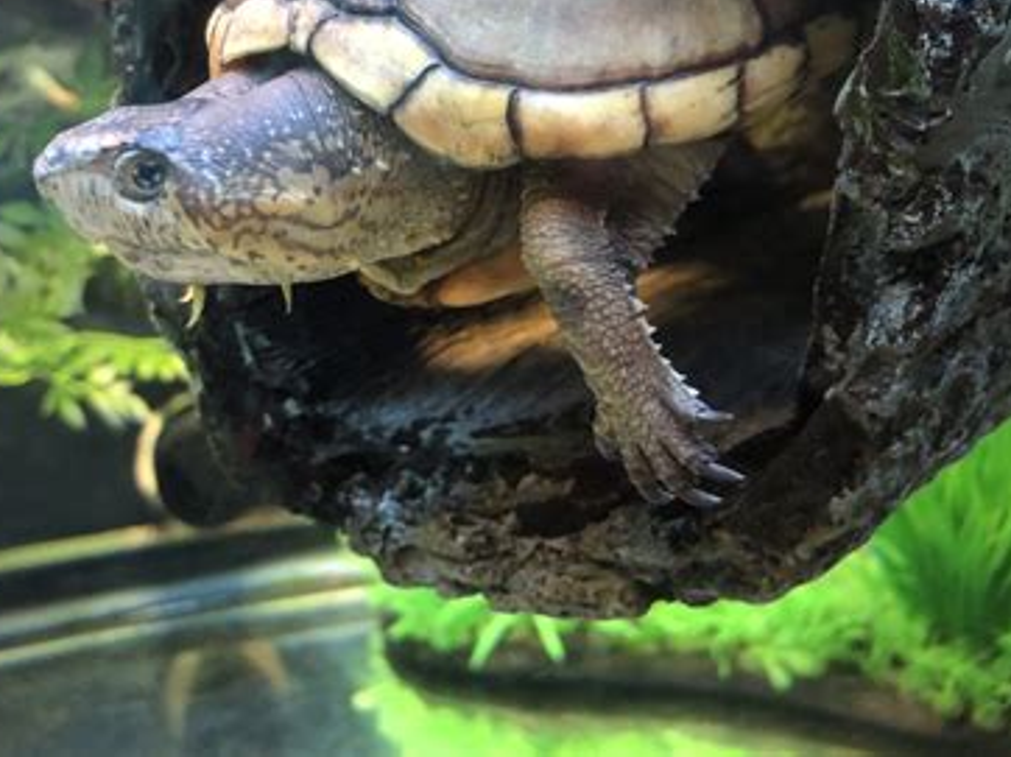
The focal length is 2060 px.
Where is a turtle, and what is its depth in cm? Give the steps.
Position in the image: (481, 96)
Edges: (46, 196), (850, 12)
Span in the image = √((850 − 46)² + (196 − 12)²) = 825 px
Physical span ≈ 11.0 cm
Depth = focal length × physical span ÷ span in the image = 2060 × 11.0 ÷ 825 = 27.5 cm
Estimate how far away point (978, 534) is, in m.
0.358
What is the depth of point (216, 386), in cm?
32.1
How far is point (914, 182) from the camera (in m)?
0.242
